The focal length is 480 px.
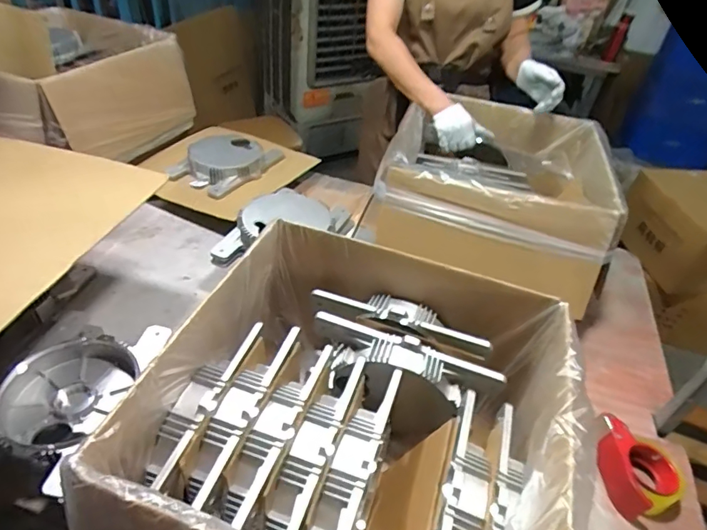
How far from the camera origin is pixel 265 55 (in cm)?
246.2

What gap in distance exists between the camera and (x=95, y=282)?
949 mm

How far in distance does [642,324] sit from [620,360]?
16.2 cm

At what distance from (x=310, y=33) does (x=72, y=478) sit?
2.277 meters

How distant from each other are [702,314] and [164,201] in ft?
6.354

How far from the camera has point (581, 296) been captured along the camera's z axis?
33.68 inches

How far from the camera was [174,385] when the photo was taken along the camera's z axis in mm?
542

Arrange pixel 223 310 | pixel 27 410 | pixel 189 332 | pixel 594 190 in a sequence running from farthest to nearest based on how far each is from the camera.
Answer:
pixel 594 190 → pixel 27 410 → pixel 223 310 → pixel 189 332

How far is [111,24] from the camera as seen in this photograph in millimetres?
1262

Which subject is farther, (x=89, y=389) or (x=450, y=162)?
(x=450, y=162)

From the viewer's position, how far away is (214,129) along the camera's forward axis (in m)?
1.382

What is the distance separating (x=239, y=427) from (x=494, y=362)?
1.243 ft

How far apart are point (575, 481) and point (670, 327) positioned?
1.790 meters

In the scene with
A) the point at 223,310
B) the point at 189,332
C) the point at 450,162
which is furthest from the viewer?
the point at 450,162

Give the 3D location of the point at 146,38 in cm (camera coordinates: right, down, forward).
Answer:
(-54.5, -59.6, 125.6)

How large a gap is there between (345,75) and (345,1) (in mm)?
342

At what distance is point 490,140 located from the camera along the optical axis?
114.7 cm

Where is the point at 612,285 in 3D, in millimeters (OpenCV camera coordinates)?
(606, 49, 1118)

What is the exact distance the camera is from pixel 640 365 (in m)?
0.935

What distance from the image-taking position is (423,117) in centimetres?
112.1

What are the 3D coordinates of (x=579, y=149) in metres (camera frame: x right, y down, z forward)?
(0.531, -0.272, 1.125)

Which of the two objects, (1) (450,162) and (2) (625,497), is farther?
(1) (450,162)

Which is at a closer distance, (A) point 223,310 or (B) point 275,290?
(A) point 223,310
